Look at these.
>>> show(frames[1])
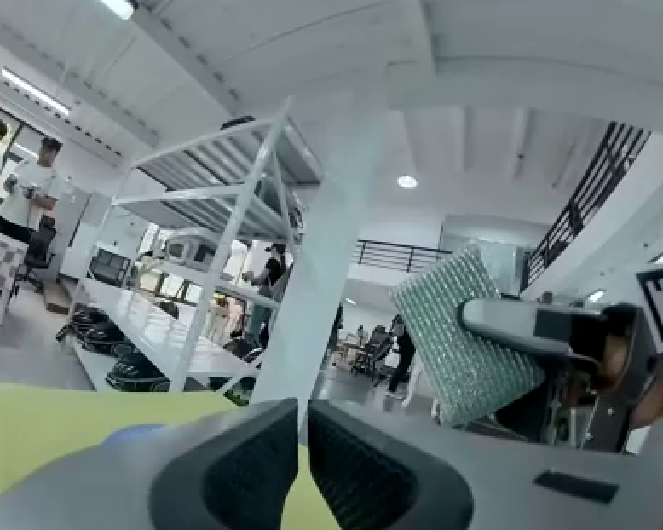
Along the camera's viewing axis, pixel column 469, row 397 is 17.7 cm out.
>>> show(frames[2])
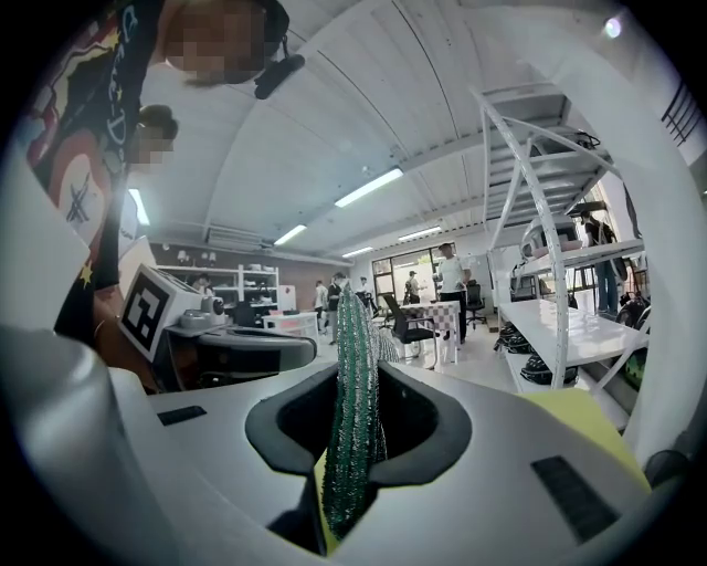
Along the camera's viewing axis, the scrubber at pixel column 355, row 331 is 9.8 cm out.
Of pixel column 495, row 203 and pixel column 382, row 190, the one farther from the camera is pixel column 382, row 190.
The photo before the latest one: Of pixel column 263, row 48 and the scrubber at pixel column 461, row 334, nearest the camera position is the scrubber at pixel column 461, row 334.
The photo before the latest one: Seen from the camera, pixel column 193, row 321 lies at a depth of 92.4 cm.
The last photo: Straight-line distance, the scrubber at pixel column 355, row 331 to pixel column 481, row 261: 564.4 cm.
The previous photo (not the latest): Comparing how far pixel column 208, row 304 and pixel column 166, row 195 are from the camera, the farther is pixel column 166, row 195.
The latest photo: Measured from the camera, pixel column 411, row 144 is 187.5 cm away.
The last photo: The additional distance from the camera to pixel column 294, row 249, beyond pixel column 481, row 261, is 83.7 cm.
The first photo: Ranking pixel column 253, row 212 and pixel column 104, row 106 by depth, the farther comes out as pixel column 104, row 106.
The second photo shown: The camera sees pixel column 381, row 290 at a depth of 444.2 cm.
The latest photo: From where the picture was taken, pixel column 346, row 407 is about 7.3 cm away.
